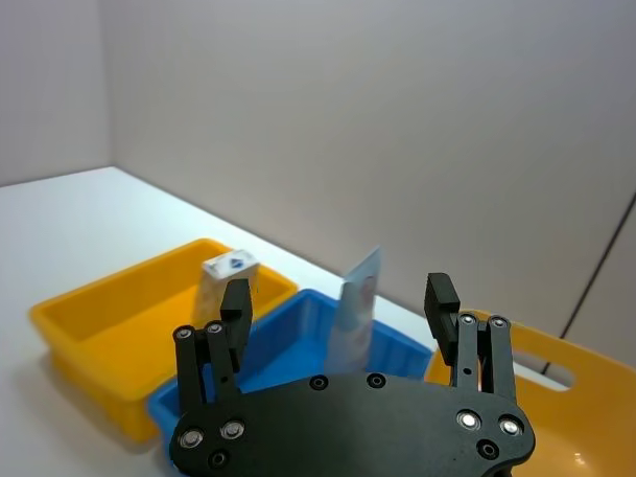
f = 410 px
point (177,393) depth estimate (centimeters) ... 34.8
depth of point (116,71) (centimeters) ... 83.4
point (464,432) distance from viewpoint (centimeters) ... 9.7
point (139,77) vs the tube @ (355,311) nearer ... tube @ (355,311)
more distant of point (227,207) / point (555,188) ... point (227,207)
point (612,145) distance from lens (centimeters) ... 42.9
